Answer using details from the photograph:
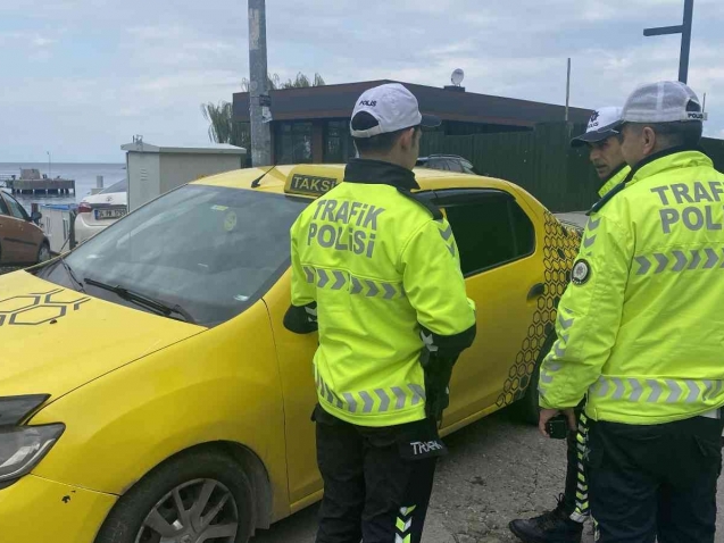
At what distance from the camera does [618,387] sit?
2206 mm

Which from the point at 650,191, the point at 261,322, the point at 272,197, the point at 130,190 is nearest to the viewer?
the point at 650,191

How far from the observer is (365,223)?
2.21 metres

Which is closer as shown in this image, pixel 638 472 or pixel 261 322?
pixel 638 472

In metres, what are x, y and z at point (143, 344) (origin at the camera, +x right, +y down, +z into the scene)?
(-0.80, 0.27, 2.59)

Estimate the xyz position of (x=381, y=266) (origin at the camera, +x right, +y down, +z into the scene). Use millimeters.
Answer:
(60, -16, 2196)

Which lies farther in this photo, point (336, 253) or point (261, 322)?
point (261, 322)

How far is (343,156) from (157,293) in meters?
25.4

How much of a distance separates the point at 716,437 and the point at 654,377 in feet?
1.03

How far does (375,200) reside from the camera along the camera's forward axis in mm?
2243

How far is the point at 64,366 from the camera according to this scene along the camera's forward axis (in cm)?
244

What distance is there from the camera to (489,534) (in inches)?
131

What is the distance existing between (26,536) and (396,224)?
1.50m

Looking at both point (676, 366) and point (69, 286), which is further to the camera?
point (69, 286)

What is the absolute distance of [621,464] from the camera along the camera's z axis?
7.30 ft

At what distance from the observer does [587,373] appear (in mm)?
2211

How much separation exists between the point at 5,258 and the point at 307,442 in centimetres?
974

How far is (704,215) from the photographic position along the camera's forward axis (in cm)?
213

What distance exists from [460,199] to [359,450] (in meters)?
1.91

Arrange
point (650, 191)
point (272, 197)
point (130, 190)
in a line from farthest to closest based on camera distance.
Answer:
point (130, 190)
point (272, 197)
point (650, 191)

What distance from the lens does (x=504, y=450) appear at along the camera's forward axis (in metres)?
4.29

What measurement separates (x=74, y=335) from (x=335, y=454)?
1095 millimetres

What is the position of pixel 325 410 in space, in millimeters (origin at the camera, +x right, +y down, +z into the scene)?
(-123, 471, 2397)
